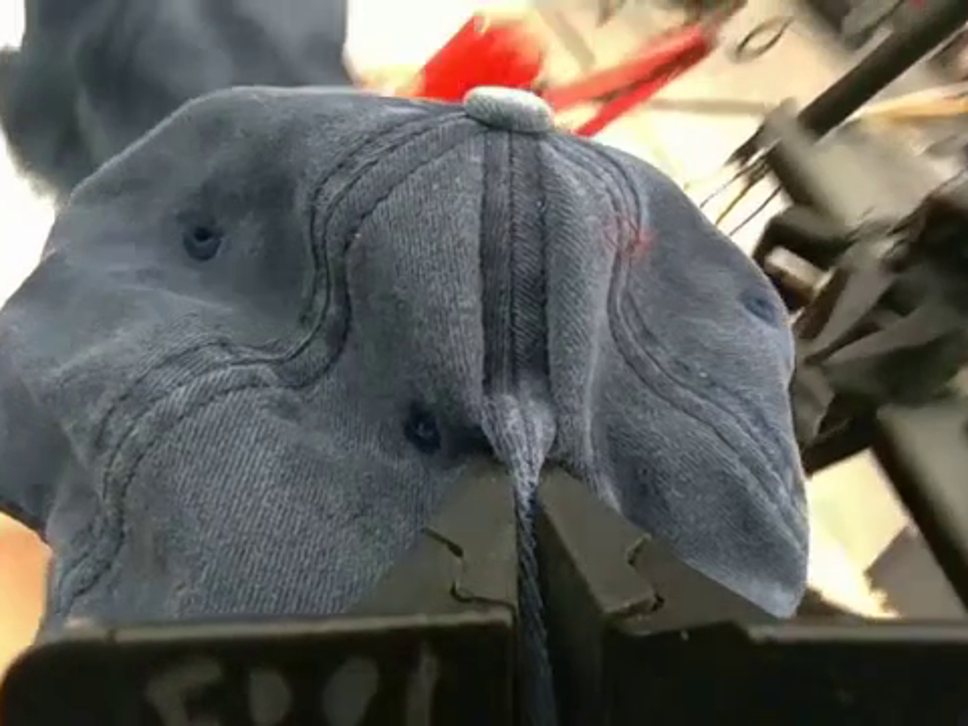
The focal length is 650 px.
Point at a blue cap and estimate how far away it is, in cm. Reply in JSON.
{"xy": [418, 303], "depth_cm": 10.9}
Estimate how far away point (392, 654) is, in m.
0.035
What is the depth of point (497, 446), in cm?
10.3
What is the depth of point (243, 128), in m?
0.130
